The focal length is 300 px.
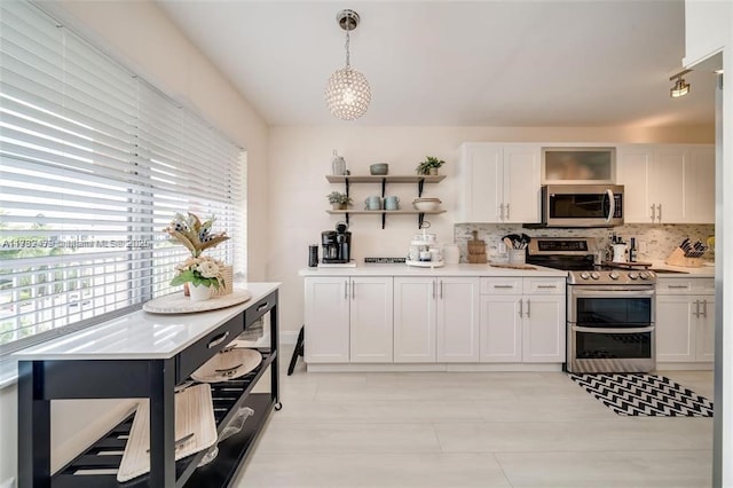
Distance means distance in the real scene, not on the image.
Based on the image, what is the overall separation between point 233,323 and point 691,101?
4289 millimetres

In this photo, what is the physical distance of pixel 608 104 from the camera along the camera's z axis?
9.45ft

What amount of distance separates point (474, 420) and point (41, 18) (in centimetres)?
299

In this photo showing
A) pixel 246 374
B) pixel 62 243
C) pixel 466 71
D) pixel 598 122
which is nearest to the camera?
pixel 62 243

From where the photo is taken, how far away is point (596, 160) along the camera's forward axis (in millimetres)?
3137

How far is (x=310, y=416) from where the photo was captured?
6.86ft

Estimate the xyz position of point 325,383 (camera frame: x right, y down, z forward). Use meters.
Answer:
(-0.35, 1.20, 2.59)

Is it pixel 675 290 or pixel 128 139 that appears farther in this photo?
pixel 675 290

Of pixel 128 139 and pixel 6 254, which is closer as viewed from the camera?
pixel 6 254

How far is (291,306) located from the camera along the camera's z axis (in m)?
3.48

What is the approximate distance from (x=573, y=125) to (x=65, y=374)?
4.46 m

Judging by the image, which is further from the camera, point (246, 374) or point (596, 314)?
point (596, 314)

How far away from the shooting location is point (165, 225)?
1.85 metres

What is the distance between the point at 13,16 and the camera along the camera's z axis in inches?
41.2

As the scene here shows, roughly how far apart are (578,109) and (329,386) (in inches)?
139

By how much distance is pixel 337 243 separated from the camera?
3.09 metres

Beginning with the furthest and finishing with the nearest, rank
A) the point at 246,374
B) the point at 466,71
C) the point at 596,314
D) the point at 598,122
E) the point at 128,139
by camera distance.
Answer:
1. the point at 598,122
2. the point at 596,314
3. the point at 466,71
4. the point at 246,374
5. the point at 128,139

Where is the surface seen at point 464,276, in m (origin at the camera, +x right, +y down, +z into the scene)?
(0.91, 0.30, 2.78)

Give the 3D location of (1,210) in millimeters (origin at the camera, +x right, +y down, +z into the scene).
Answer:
(-1227, -114, 1011)

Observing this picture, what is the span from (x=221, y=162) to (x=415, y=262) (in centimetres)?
199

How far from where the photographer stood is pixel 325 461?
1.67m

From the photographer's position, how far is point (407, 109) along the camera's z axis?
117 inches

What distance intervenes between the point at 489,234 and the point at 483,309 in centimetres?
106
